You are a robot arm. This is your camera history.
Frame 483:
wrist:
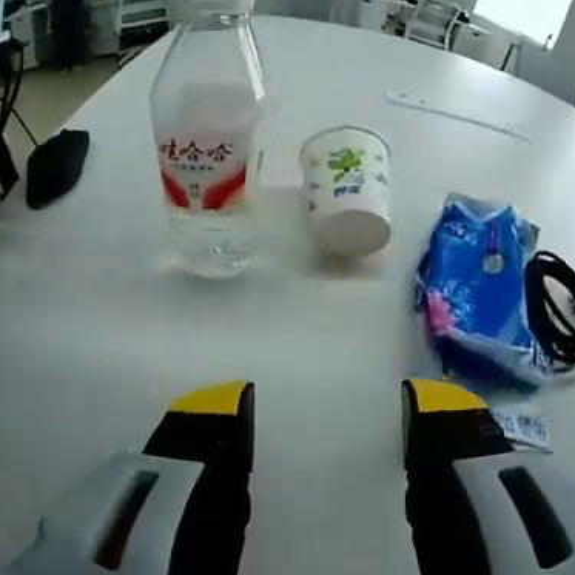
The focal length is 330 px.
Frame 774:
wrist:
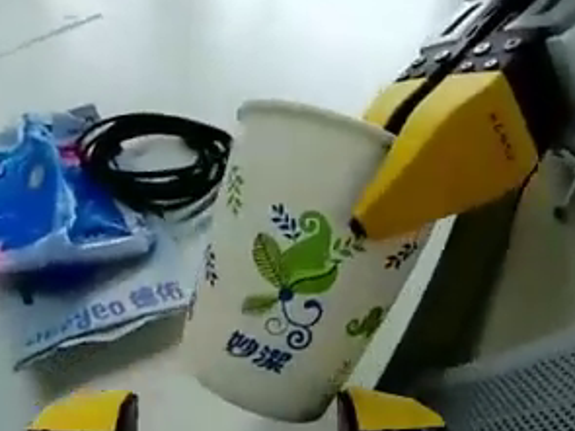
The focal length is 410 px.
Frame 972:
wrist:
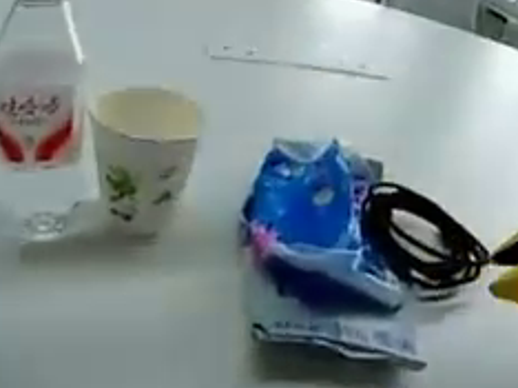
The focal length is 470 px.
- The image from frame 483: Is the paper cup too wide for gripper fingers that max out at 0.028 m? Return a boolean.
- true
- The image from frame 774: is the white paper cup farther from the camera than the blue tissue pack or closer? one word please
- closer
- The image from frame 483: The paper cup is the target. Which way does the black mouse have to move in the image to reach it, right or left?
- right
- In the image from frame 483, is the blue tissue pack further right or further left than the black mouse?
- right
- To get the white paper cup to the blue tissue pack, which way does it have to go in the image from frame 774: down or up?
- up
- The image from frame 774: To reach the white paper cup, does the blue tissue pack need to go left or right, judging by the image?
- right
